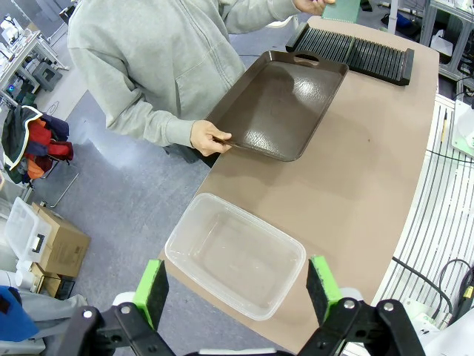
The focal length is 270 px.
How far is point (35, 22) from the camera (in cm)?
366.6
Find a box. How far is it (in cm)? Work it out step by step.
Location: (235, 255)
Edges: (210, 294), (257, 218)
Size in pixels = √((257 - 210)² + (294 - 218)²) = 89 px
Actual size ≈ 21.8 cm
Distance from the camera = focal length · actual size / size in pixels = 270 · 21.8 / 89 = 66.1 cm
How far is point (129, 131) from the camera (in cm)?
70.4
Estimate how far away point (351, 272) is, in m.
0.623
